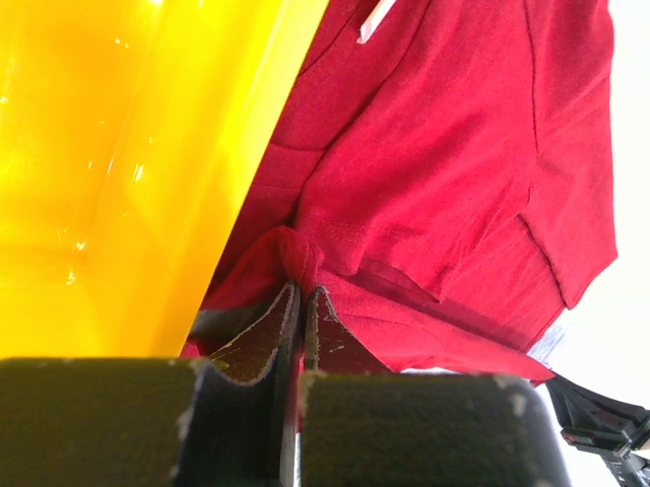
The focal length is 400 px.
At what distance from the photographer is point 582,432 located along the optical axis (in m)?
0.527

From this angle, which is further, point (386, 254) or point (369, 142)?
point (386, 254)

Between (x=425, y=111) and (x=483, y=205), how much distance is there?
0.113m

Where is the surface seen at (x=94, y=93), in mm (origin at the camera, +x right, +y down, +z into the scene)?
(-69, -46, 119)

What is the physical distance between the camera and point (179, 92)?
10.7 cm

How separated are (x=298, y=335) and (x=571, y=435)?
0.616m

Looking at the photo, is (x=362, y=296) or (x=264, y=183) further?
(x=362, y=296)

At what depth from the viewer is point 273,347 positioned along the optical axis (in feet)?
0.285

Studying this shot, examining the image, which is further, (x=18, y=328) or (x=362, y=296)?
(x=362, y=296)

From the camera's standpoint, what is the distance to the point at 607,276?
2.348 feet

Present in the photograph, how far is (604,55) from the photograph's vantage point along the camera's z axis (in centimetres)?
24.7

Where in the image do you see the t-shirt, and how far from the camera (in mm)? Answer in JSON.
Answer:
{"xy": [447, 152], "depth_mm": 223}

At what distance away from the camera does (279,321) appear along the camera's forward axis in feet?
0.344

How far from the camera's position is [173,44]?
0.371 feet

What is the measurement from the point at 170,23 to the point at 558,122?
269 mm

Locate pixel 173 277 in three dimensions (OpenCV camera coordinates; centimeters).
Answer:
(-3.8, 0.8, 10.1)

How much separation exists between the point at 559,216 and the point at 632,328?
0.489 m

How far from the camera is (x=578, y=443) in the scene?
1.749 feet
